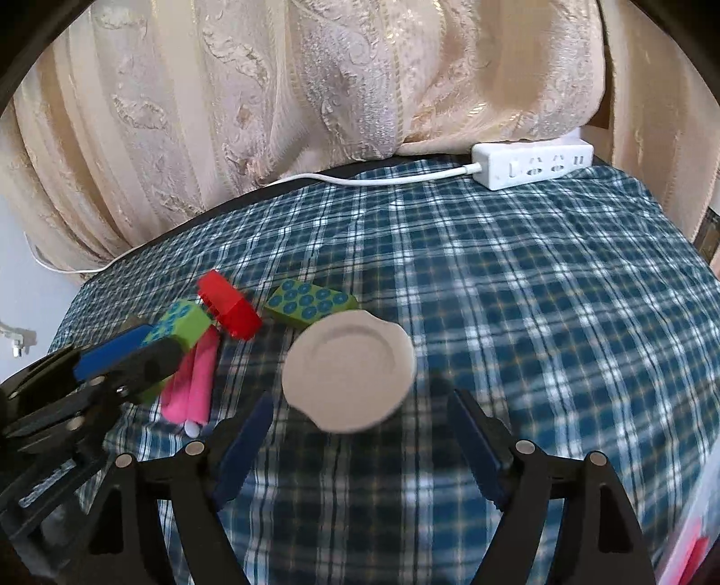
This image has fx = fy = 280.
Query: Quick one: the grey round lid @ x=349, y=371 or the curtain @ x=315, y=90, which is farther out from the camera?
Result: the curtain
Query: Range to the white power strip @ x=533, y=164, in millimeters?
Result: 220 millimeters
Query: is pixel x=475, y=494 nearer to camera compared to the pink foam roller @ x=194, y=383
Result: yes
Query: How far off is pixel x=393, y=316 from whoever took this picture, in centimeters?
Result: 17.1 centimeters
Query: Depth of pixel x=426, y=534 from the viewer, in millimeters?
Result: 92 millimeters
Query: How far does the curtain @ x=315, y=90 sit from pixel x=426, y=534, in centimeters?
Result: 36.0 centimeters
